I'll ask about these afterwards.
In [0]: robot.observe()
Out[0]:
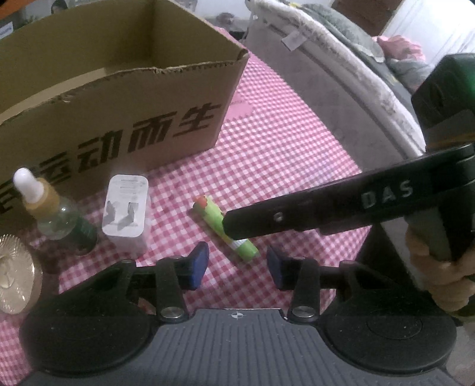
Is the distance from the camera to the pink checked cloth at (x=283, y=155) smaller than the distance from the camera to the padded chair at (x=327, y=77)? Yes
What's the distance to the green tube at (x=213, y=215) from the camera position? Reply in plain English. Depth: 7.0 inches.
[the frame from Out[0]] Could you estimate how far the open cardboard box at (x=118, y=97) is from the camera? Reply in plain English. Maybe 3.9 inches.
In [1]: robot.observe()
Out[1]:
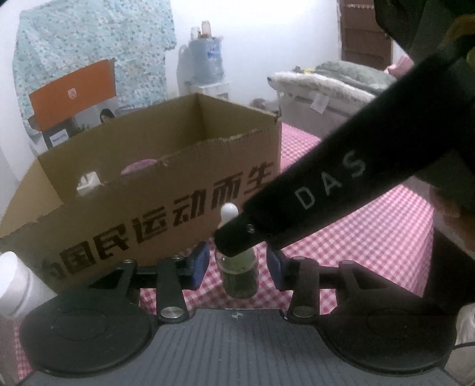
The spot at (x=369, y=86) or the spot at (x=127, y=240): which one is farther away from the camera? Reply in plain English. The spot at (x=369, y=86), it's more distant.
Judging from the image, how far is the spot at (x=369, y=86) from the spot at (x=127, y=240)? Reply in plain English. Estimated: 29.8 inches.
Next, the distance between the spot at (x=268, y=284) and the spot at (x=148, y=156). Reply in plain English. It's about 11.3 inches.
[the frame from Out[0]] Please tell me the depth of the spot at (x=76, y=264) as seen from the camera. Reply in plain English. It's 5.3 inches away.
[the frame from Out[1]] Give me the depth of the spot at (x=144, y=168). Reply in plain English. Close to 6.0 inches.
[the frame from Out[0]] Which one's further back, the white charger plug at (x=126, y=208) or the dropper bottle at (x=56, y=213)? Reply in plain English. It would be the white charger plug.
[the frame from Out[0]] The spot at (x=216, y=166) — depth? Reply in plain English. Approximately 8.4 inches.
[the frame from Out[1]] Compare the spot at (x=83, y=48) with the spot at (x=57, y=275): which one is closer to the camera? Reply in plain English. The spot at (x=57, y=275), I think.
